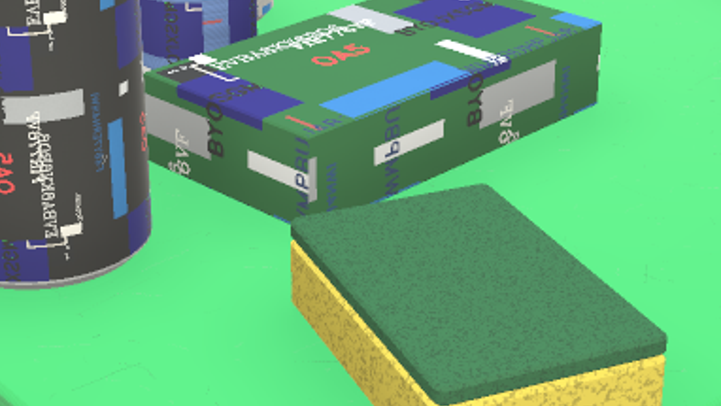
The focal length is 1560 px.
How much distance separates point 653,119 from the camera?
642 mm

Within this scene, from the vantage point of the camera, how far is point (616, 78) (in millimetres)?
684

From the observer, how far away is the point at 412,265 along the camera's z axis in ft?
1.515

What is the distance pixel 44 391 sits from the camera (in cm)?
45.6

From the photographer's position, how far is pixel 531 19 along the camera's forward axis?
64.2 centimetres

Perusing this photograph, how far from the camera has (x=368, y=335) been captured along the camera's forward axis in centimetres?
44.1

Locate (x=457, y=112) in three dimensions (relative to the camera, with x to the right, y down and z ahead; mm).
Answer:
(37, -34, 588)

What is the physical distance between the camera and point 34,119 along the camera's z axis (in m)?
0.481

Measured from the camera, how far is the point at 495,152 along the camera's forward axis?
612mm
